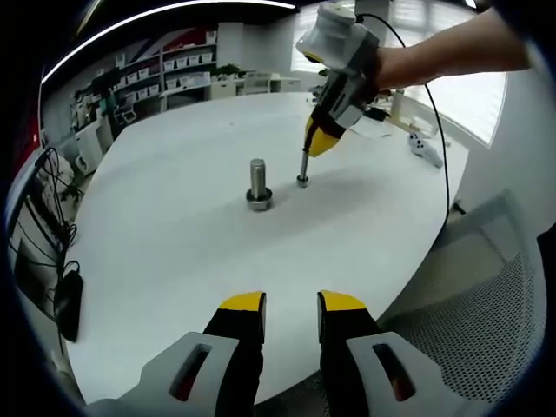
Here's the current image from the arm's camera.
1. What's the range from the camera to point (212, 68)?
324 centimeters
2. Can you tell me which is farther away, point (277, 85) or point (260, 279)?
point (277, 85)
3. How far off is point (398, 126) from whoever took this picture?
77 centimeters
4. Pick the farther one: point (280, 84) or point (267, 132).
point (280, 84)
